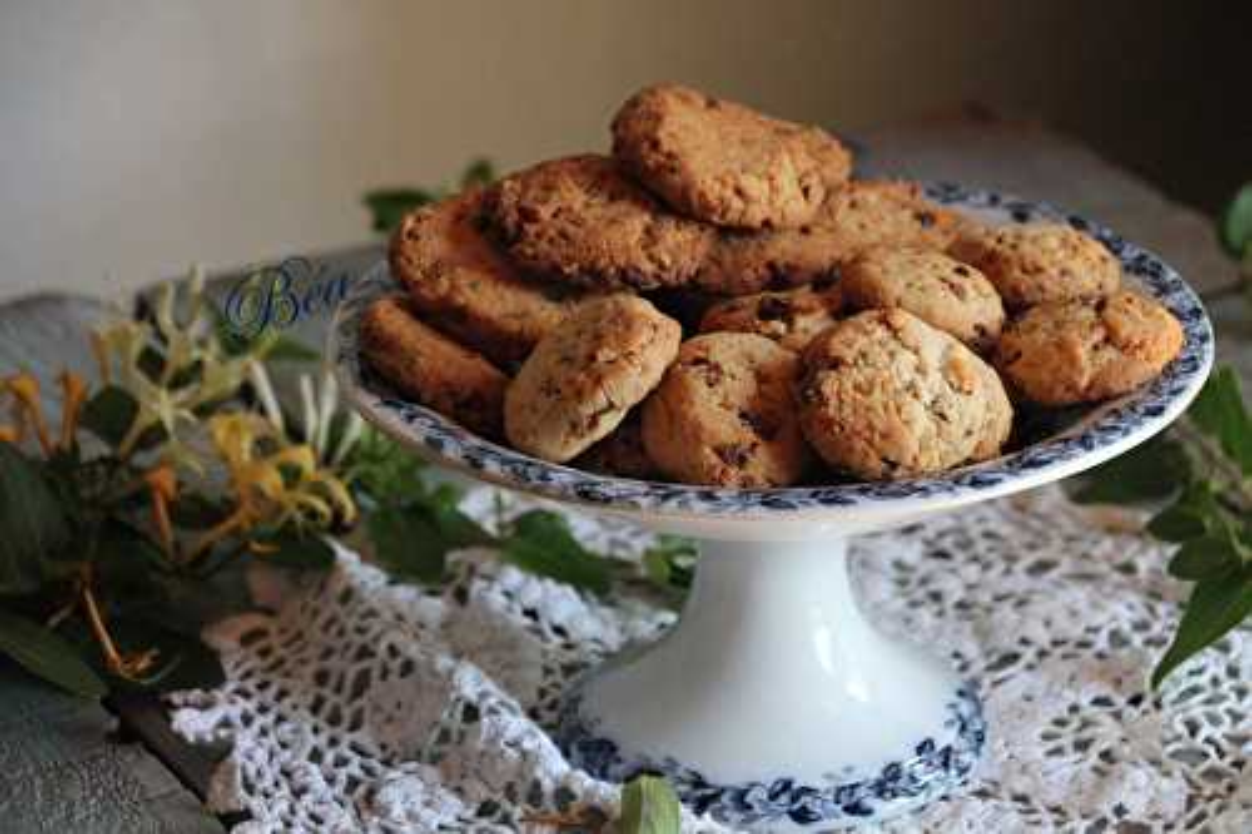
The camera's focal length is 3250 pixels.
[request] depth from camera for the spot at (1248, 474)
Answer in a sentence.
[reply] The distance between the lens and the spot at (1248, 474) is 98.2 cm.
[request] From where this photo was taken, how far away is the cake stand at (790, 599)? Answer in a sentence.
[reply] The estimated depth of the cake stand at (790, 599) from the camera is 89.2 cm.
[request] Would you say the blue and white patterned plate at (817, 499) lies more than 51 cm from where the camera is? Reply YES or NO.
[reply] YES
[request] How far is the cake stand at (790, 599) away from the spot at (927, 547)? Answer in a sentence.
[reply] The segment joining the cake stand at (790, 599) and the spot at (927, 547) has a length of 13.3 cm.
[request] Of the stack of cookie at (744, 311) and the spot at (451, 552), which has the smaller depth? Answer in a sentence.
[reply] From the camera's viewpoint, the closer of the stack of cookie at (744, 311) and the spot at (451, 552) is the stack of cookie at (744, 311).
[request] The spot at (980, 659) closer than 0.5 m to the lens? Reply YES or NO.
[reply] NO
